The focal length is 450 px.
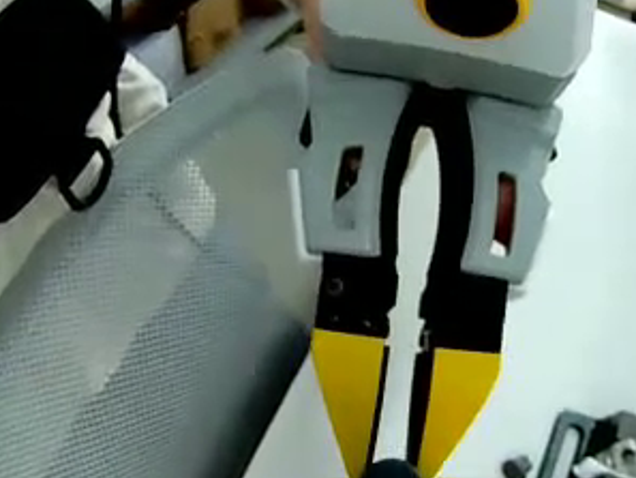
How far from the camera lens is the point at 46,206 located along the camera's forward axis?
208 mm

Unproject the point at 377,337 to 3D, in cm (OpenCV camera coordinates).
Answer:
(1.7, 2.8, 12.5)

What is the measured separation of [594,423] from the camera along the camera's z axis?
0.243m

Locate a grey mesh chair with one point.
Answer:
(103, 369)

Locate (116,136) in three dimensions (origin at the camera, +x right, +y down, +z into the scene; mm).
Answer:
(-121, -62, 248)

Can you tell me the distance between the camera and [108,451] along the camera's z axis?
233mm

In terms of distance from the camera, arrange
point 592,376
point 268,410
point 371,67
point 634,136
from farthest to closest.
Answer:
point 634,136, point 268,410, point 592,376, point 371,67

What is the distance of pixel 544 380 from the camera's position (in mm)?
275

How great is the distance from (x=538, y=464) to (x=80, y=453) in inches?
11.21

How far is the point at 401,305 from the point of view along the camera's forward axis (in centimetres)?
32.4

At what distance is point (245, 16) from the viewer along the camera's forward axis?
70.95 inches

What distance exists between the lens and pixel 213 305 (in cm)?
30.4

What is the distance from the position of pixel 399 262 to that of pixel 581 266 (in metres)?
0.151

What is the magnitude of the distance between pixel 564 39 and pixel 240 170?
9.45 inches

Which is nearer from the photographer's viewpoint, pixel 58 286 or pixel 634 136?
pixel 58 286

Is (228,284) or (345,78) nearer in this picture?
(345,78)

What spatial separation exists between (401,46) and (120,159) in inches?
7.46

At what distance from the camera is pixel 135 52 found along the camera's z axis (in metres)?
1.360
